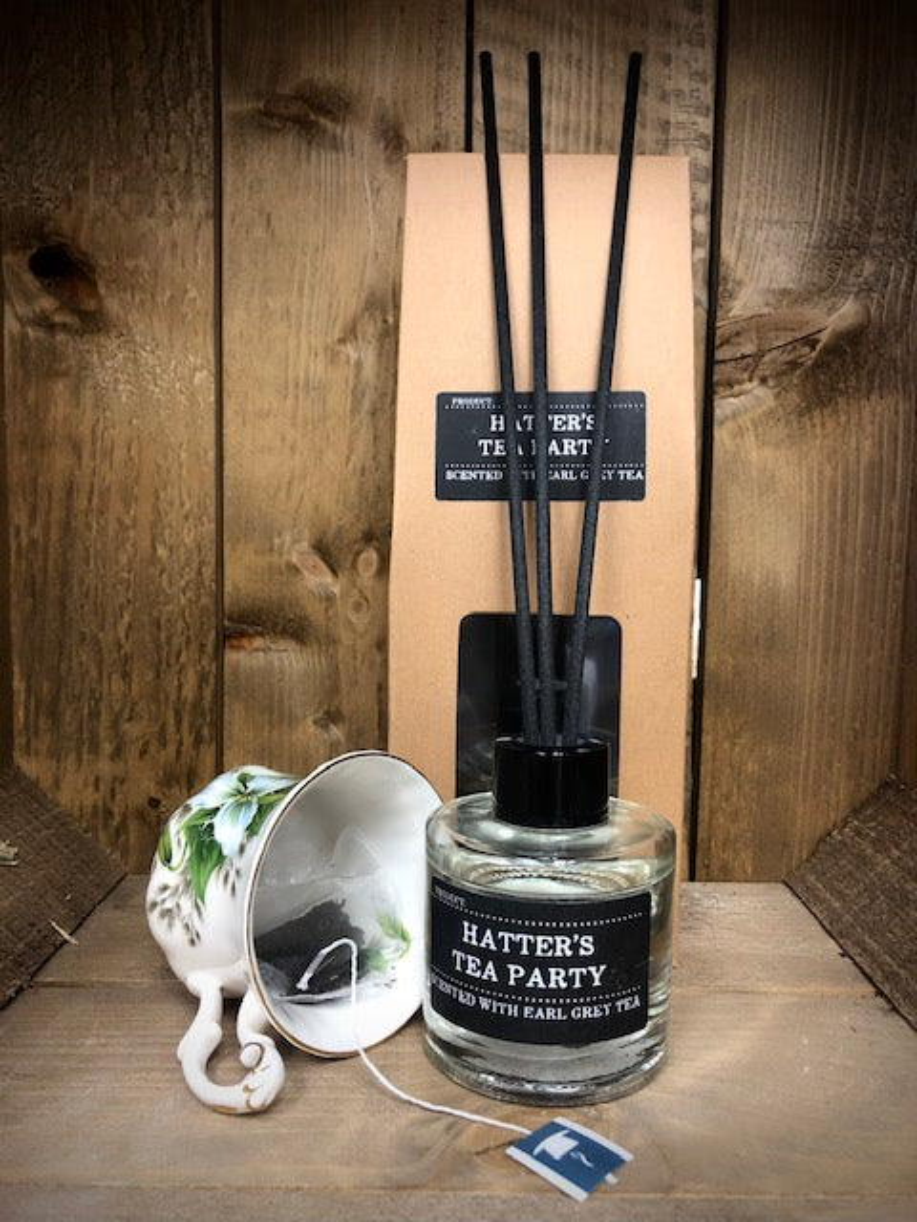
Operator: Not the length, the width: how wide is the white porcelain teacup, in inches? No need to be exact.
Robot: 3
Operator: Width of the kraft paper box greater than 2 in? Write 1 for yes and 0 for no.
Robot: 1
Operator: Estimate the actual length of the glass diffuser bottle. (Unit: inches) No need to be exact.
Robot: 4
